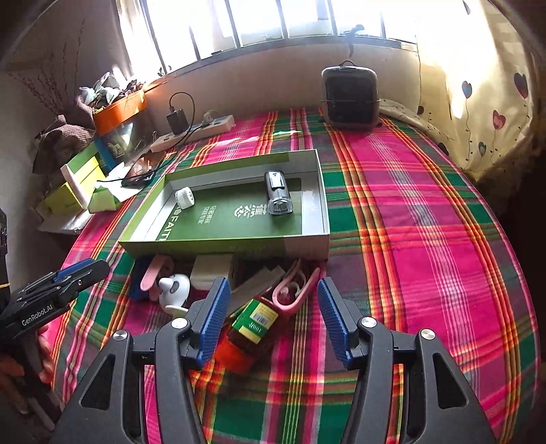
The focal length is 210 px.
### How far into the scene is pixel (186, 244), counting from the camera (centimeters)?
Approx. 18.7 cm

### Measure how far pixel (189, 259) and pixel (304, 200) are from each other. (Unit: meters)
Approx. 0.144 m

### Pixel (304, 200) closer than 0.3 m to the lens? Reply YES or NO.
YES

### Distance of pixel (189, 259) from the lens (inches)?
Approx. 8.1 in

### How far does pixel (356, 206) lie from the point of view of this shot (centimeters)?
Approx. 22.1 cm

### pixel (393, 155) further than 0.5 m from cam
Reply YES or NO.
NO

